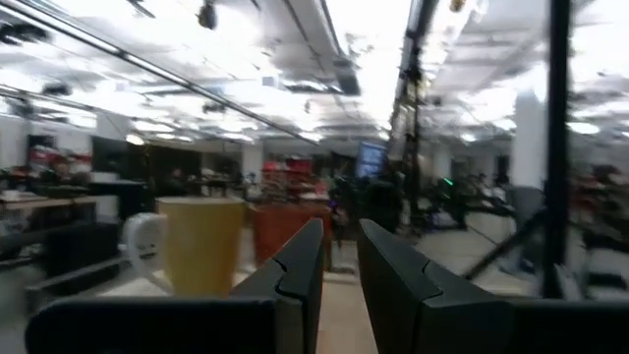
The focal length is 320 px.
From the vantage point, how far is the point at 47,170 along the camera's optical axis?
160.28 inches

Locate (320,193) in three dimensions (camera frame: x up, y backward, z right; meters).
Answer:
(-0.097, -2.308, 0.029)

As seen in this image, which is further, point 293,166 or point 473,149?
point 293,166

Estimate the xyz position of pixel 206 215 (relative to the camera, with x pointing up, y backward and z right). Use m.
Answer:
(-0.038, -0.337, -0.117)

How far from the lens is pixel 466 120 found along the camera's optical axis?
4.70 meters

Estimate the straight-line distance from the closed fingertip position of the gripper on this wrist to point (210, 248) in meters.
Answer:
0.27

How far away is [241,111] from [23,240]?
11.559 feet

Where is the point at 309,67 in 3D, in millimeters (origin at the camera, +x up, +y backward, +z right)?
(1773, -5018, -122)

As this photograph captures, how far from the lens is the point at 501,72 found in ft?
14.94

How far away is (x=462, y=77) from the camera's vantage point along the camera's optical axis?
15.310ft

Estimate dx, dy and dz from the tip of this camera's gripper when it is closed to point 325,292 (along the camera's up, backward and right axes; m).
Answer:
(-0.124, -0.294, 0.001)

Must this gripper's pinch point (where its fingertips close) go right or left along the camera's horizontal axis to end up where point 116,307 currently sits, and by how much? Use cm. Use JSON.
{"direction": "left", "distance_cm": 3.2}

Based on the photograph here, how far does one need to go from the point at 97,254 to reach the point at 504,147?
5324mm

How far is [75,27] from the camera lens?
12.214 feet

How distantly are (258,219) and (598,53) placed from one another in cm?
533.5

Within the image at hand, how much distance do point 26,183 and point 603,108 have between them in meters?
7.33

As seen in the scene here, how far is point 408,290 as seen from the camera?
6.3 cm

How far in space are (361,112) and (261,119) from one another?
5.786 feet

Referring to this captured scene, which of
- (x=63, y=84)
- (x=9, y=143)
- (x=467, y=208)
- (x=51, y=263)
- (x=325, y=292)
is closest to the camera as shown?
(x=325, y=292)

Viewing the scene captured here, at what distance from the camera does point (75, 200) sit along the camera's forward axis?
12.109 feet

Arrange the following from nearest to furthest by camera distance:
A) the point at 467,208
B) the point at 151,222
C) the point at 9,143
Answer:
the point at 151,222 → the point at 467,208 → the point at 9,143

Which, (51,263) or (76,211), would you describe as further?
(76,211)

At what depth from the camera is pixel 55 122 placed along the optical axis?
4832 mm

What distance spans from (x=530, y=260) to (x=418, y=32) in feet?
6.63

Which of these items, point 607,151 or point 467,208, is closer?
point 467,208

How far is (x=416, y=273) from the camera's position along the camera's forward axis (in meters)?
0.07

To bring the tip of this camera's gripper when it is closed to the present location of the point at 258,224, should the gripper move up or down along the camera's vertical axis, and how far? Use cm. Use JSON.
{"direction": "down", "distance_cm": 2.7}
